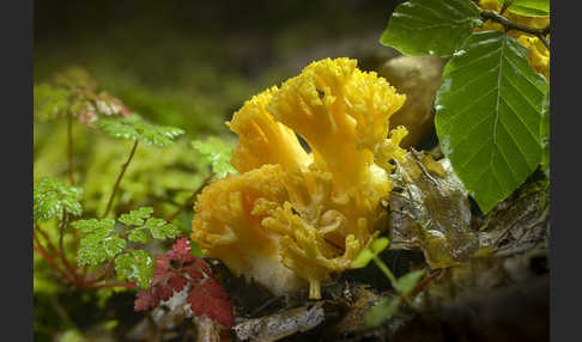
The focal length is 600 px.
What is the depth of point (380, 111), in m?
0.24
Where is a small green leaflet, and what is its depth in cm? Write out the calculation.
Position in the image: (490, 115)
Edges: (490, 31), (490, 208)
Size in the image = 208 - 31 = 177 px
True size ≈ 6.5 cm
Depth = focal length * true size / size in the image = 600 * 6.5 / 177 = 22.0 cm
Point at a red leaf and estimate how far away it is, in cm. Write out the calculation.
Position in the image: (211, 303)
Edges: (194, 287), (232, 323)
Size in the image = sqrt((232 - 194)^2 + (323 - 287)^2) = 52 px
True size ≈ 2.1 cm
Depth = focal length * true size / size in the image = 600 * 2.1 / 52 = 24.2 cm
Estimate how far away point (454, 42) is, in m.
0.23
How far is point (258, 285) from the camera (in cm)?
25.4
